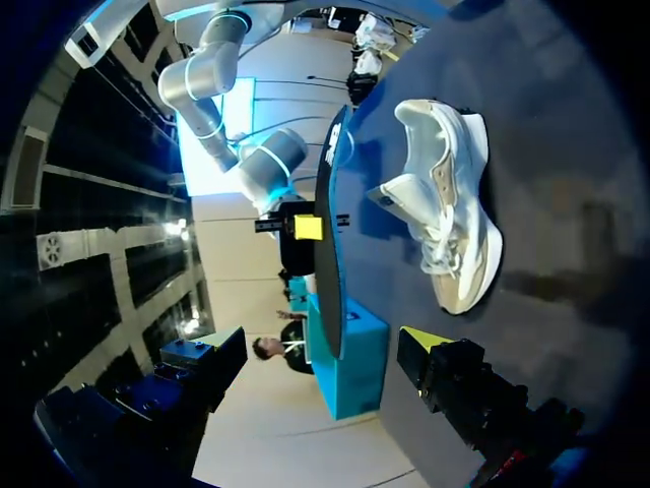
**Question:** depth of pixel (310, 187)
A rough figure will do. Reply in plain English.
**Answer:** Along the camera's viewing axis, pixel (310, 187) is 2.2 m out.

**Question:** How much distance separates the camera from pixel (304, 64)? A rough figure will do. Reply in plain English.
**Answer:** The distance from the camera to pixel (304, 64) is 1.8 m.

**Question:** Depth ordering question: pixel (175, 236) in front of pixel (347, 346) relative to the camera? (yes/no)
**Answer:** No.

**Question:** Check which of pixel (367, 104) and pixel (217, 418) is farther from the camera. Reply in plain English.
**Answer:** As for pixel (367, 104) and pixel (217, 418), the farther away is pixel (217, 418).

**Question:** Give me the depth of pixel (218, 300). A rough figure will do. Reply in plain English.
**Answer:** The estimated depth of pixel (218, 300) from the camera is 2.5 m.

